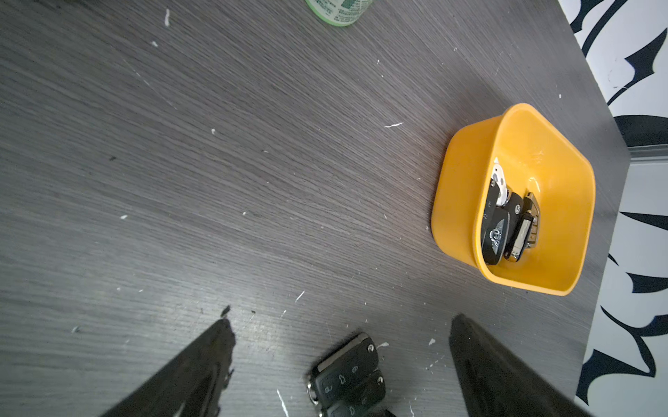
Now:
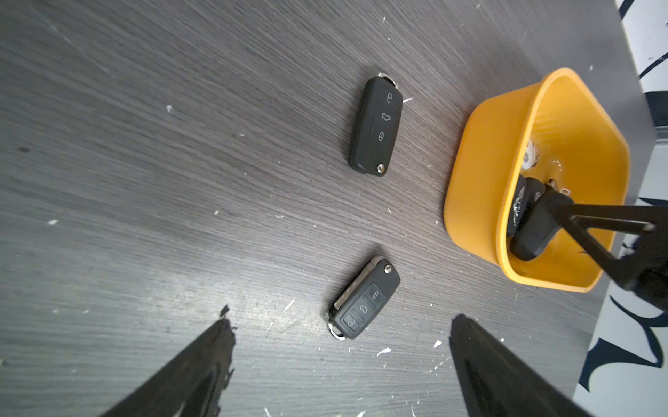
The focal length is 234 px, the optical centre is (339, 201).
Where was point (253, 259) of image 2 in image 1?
[271, 253]
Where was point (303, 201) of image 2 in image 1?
[313, 206]
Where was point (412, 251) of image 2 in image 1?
[405, 253]
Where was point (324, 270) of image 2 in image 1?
[330, 266]
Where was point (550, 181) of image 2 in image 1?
[529, 195]
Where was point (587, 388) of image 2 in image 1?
[585, 400]
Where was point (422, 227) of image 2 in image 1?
[414, 232]
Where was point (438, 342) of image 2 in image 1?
[433, 340]
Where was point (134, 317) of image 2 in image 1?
[176, 298]
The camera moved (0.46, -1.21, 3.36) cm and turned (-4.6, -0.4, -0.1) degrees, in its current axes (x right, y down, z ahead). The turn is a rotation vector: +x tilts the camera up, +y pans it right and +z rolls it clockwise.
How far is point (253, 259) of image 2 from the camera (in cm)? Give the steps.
In image 1: (271, 253)
Lens distortion: small
Without the rotation = (271, 253) rotated by (4.6, 0.4, 0.1) degrees = (274, 233)
Disparity in y = 233 - 259 = -26 px
Pixels from centre = 233 - 201 = 32 px
Depth = (focal length × move down - pixels from centre × move ahead) / disparity = (234 × (-1.21) - 32 × 3.36) / (-26) = (-283.14 - 107.52) / (-26) = -390.66 / (-26) = 15.0 cm
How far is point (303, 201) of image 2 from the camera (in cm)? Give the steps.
In image 1: (313, 206)
Lens distortion: small
Without the rotation = (313, 206) rotated by (4.6, 0.4, 0.1) degrees = (315, 187)
Disparity in y = 187 - 201 = -14 px
Pixels from centre = 187 - 201 = -14 px
Depth = (focal length × move down - pixels from centre × move ahead) / disparity = (234 × (-1.21) - (-14) × 3.36) / (-14) = (-283.14 - (-47.04)) / (-14) = -236.1 / (-14) = 16.9 cm
